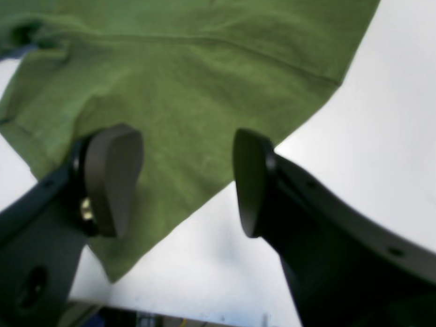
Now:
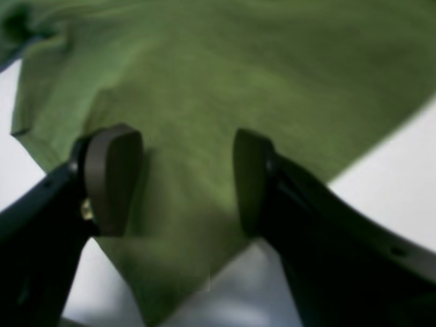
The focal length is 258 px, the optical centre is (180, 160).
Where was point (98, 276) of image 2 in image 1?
hidden
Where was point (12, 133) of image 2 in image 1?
out of view
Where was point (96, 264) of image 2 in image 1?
hidden
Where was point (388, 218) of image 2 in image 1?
hidden
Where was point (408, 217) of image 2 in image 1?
hidden
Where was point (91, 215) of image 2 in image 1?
on the gripper
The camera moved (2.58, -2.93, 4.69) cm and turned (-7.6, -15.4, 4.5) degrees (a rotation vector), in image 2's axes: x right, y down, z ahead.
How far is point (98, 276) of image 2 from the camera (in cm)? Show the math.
Match in image 1: hidden, so can't triangulate
Depth by eye: about 16.7 cm
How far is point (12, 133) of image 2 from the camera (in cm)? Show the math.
Match in image 1: out of view, so can't triangulate
Depth by eye: about 18.7 cm
